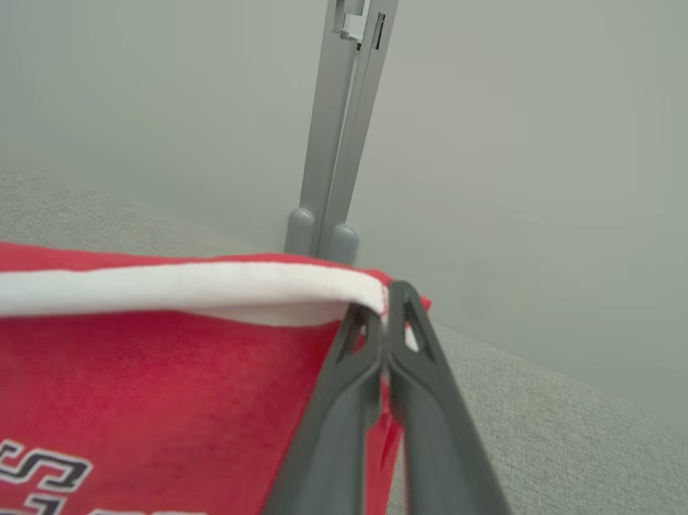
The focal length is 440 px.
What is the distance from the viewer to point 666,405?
551 millimetres

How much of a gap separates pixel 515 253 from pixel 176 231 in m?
0.395

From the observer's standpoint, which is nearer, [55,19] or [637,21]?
[637,21]

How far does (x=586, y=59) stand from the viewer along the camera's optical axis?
1.357 ft

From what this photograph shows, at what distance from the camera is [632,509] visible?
0.688ft

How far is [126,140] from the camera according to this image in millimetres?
687

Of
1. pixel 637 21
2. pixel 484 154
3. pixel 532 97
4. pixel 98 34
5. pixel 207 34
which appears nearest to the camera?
pixel 637 21

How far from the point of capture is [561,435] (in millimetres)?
240

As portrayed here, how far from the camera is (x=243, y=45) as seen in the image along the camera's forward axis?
0.545 metres

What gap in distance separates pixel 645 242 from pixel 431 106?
11.17 inches

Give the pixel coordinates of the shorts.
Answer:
(65, 370)

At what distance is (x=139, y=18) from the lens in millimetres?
580

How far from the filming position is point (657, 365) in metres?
0.533

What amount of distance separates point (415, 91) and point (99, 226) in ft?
1.149

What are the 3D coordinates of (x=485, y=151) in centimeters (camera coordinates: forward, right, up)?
(49.3, 16.1, 12.0)

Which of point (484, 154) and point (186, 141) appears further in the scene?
point (186, 141)

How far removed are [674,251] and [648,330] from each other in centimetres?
11.2

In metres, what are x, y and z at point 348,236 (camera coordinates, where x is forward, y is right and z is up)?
(0.620, 0.008, 0.028)
